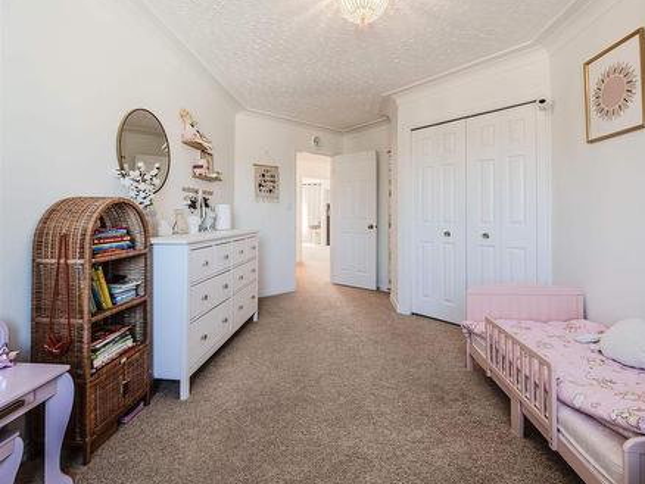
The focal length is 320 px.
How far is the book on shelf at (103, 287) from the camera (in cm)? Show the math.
Opposite edges: (97, 266), (107, 309)
Real size ≈ 21.4 cm
Size in pixels = √((107 − 97)² + (309 − 266)²) = 44 px
Distance from the camera = focal length × real size ÷ size in pixels = 320 × 21.4 ÷ 44 = 155.6 cm
